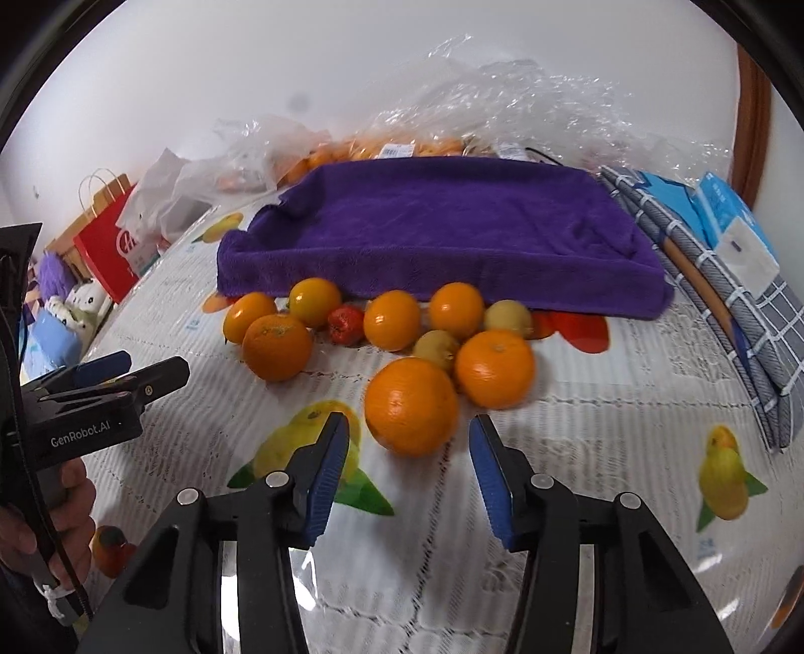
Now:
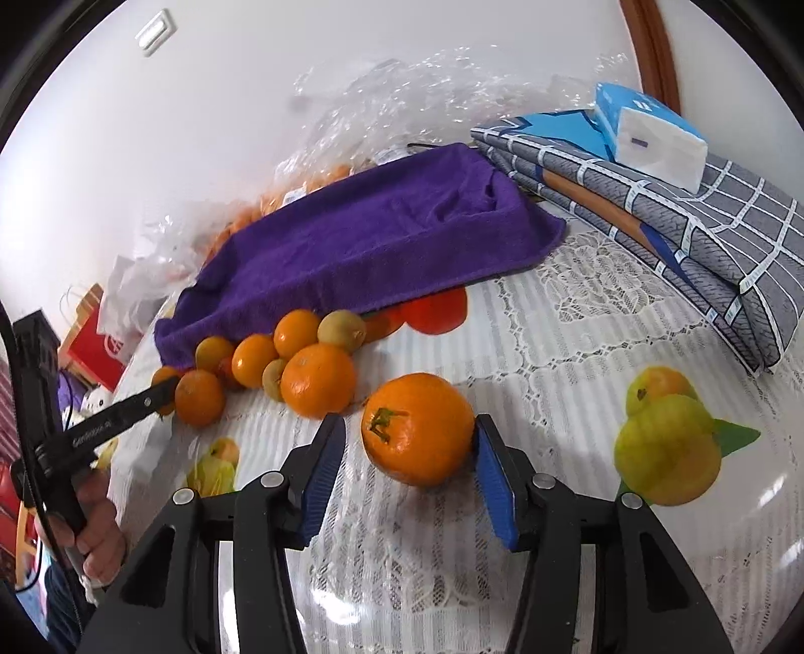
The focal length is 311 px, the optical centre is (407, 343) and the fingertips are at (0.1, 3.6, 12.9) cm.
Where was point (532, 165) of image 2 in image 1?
[657, 228]
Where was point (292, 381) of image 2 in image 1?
[476, 363]
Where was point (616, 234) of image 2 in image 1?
[709, 316]
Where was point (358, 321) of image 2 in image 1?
[528, 318]
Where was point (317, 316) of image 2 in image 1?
[481, 296]
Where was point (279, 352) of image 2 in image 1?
[436, 323]
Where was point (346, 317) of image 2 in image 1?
[523, 311]
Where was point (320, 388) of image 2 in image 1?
[514, 379]
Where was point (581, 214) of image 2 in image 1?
[684, 286]
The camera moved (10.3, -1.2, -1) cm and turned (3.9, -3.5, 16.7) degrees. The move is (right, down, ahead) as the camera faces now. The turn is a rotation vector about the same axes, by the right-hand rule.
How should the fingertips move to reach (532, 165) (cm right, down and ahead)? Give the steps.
Match in image 1: (657, 228)
Lens distortion: too large to triangulate
Depth ~ 20.8 cm
Right of the camera ~ 10.2 cm
Down from the camera ~ -14.5 cm
Offset = (right, down, depth) - fingertips = (10.2, -14.5, 20.8) - (0.1, 3.6, 12.9) = (10.1, -18.1, 7.9) cm
If I closed now, would that point be between the fingertips? no
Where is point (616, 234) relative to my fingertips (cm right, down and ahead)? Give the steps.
Match in image 1: (709, 316)
Lens distortion: too large to triangulate
Depth ~ 15.8 cm
Right of the camera ~ 13.5 cm
Down from the camera ~ -7.0 cm
Offset = (right, down, depth) - fingertips = (13.5, -7.0, 15.8) - (0.1, 3.6, 12.9) = (13.4, -10.6, 2.9) cm
If I closed now, would that point be between the fingertips? no
